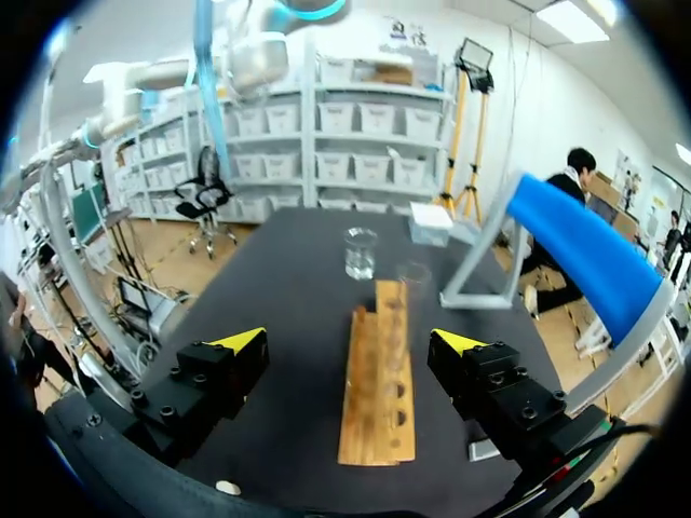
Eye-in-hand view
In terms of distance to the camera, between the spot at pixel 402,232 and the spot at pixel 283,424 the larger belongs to the spot at pixel 402,232.
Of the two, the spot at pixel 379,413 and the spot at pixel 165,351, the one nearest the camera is the spot at pixel 379,413.
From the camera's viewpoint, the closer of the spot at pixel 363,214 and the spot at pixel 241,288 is the spot at pixel 241,288.
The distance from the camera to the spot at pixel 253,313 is 14.5in.
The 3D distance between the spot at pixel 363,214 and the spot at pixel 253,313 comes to 19.3in.
